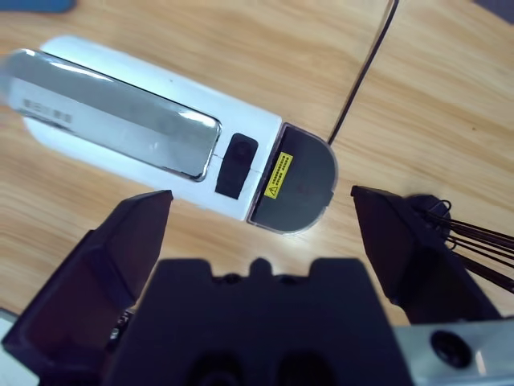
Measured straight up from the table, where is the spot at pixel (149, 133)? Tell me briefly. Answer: It's 21.9 centimeters up.
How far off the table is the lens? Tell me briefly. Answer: The camera is at 39.9 centimeters.
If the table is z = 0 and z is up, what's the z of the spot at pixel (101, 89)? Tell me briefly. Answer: It's 21.8 centimeters up.
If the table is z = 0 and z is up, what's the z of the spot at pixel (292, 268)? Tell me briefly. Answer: It's 0.0 centimeters up.
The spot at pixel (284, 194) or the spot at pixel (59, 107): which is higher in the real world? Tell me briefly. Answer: The spot at pixel (59, 107) is higher.
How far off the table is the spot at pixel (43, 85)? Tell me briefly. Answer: It's 21.9 centimeters up.
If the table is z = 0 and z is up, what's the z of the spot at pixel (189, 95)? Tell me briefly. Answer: It's 21.1 centimeters up.
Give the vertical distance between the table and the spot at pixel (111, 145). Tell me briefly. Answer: It's 21.6 centimeters up.
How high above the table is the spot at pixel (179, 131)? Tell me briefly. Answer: Its height is 21.9 centimeters.
